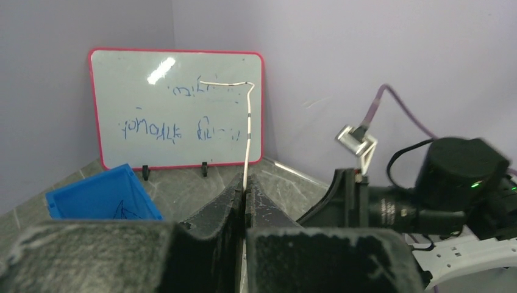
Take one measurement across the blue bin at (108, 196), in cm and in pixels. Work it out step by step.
Physical span ≈ 17.2 cm
Edges: (50, 191), (145, 191)
Span in pixels = 145 - 50 = 95 px
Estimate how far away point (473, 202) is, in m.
0.277
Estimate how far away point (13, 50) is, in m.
0.483
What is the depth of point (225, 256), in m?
0.063
